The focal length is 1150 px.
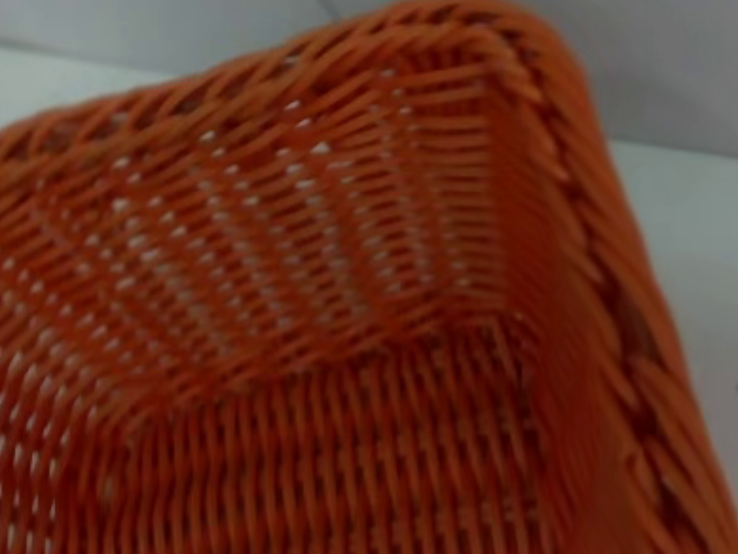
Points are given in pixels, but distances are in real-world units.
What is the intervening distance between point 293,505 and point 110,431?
6.7 cm

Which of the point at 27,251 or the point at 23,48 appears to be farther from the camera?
the point at 23,48

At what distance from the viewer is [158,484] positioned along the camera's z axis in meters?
0.332

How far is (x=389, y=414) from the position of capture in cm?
31.3

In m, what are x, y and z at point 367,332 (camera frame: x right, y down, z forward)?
(-0.001, 0.016, 0.325)

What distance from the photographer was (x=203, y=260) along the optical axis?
307 millimetres

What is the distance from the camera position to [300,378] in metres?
0.331

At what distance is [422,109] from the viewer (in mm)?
266

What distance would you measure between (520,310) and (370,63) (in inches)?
3.23

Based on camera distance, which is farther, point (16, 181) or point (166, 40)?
point (166, 40)

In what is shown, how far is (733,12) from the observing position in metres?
0.252

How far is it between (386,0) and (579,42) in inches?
2.21

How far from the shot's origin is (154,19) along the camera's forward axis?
1.282 ft

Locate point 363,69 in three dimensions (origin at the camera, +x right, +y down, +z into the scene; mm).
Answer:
(-1, -47, 259)

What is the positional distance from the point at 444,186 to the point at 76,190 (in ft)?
0.297

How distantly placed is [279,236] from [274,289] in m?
0.021

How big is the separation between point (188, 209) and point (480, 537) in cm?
10.9

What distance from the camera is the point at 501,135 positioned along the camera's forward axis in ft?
0.849

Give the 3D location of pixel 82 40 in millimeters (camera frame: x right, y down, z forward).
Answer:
(-109, -90, 440)

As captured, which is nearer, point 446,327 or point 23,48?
point 446,327

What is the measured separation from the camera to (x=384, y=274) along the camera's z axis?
1.019 ft
